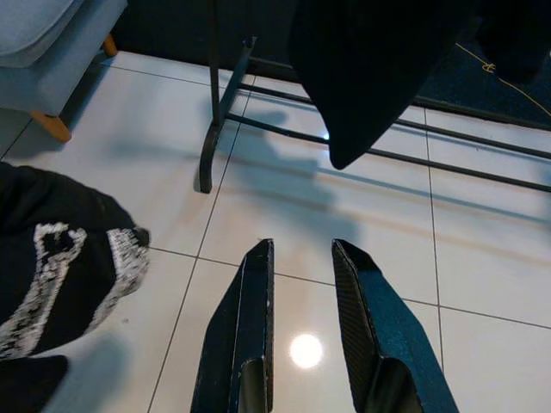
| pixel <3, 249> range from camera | 23 centimeters |
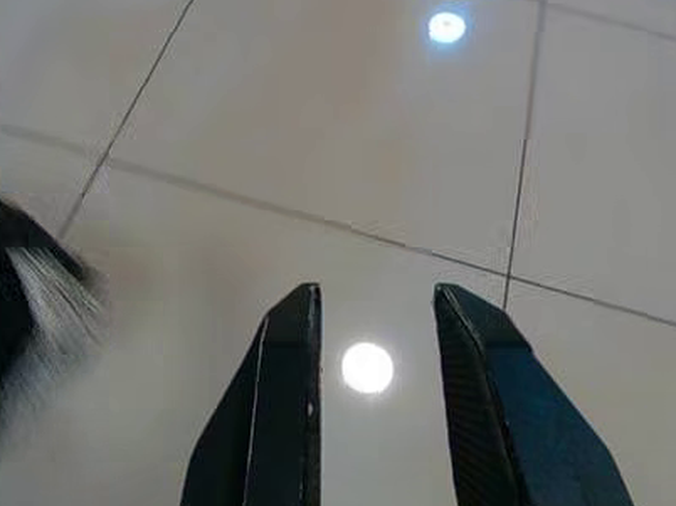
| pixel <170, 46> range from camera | 103 centimeters |
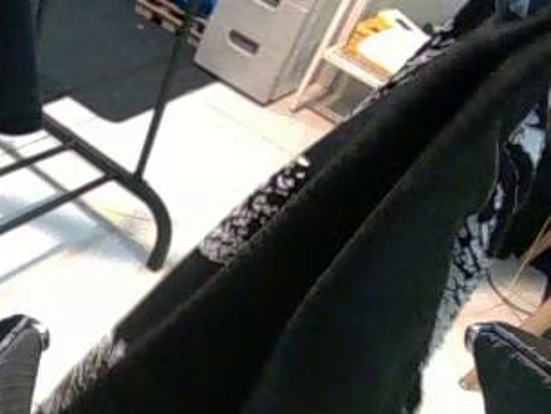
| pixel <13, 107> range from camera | 62 centimeters |
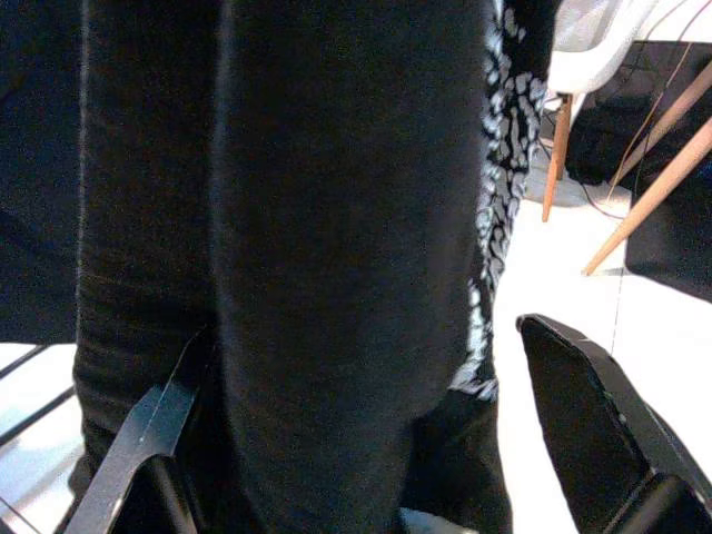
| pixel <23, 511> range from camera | 76 centimeters |
